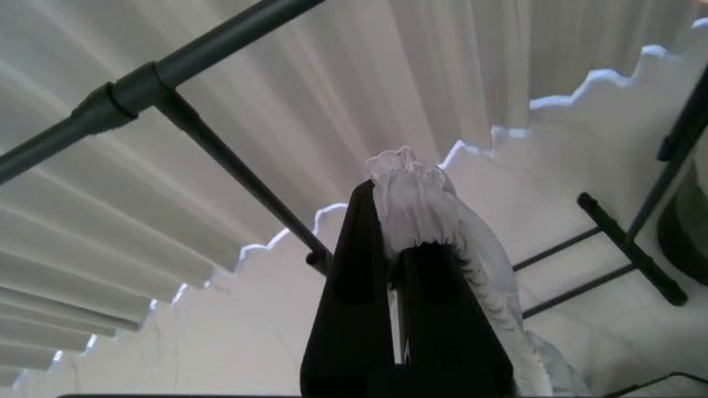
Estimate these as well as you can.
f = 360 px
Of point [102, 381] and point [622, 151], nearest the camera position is point [622, 151].
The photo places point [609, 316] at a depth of 1.03 meters.
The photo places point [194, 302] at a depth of 1.60 meters.
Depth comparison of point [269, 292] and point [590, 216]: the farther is point [269, 292].
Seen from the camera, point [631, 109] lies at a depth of 1.33 meters.
